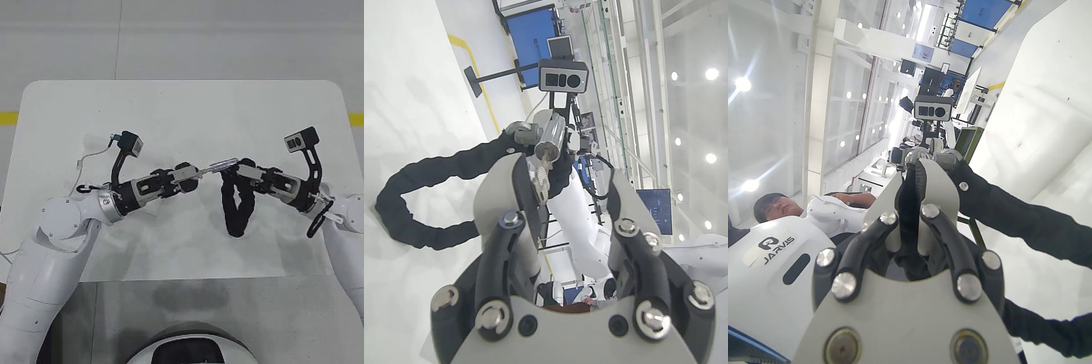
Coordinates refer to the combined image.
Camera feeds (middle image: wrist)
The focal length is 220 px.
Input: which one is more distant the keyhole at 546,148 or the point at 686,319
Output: the keyhole at 546,148
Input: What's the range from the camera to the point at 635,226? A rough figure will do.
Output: ~85 mm
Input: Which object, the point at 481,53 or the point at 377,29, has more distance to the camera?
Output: the point at 481,53
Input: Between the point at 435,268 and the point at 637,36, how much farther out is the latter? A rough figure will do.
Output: ~4082 mm
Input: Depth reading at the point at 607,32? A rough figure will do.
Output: ~4550 mm
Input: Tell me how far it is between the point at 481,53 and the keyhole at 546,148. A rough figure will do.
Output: ~3389 mm
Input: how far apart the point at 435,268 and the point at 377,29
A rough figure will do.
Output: ~362 mm
